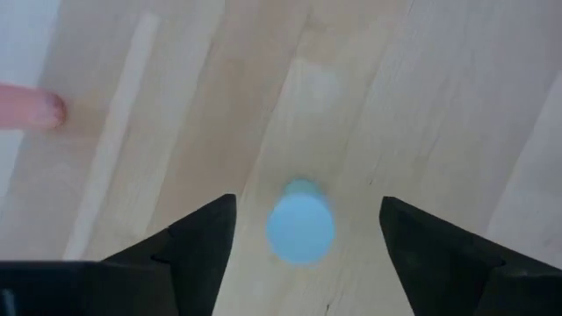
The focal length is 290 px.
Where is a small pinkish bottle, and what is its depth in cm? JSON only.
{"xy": [32, 108], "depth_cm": 15.2}
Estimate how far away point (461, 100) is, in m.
0.16
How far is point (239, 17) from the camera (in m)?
0.16
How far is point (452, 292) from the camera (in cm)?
6.7
